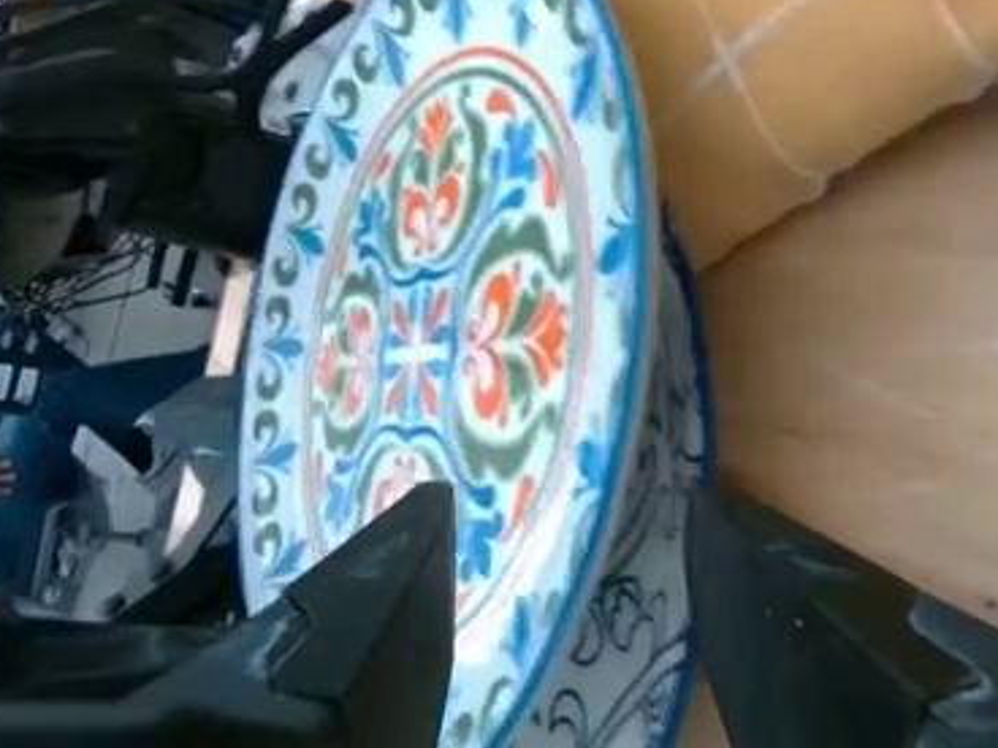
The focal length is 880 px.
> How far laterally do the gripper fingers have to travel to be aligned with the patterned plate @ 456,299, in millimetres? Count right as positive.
-21
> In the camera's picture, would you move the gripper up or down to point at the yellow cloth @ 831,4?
up
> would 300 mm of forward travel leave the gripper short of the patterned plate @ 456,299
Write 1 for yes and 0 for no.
0
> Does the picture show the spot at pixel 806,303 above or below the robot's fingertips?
above
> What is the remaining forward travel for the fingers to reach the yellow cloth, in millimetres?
58
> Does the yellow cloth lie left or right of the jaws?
right
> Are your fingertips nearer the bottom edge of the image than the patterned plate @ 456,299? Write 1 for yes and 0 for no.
1
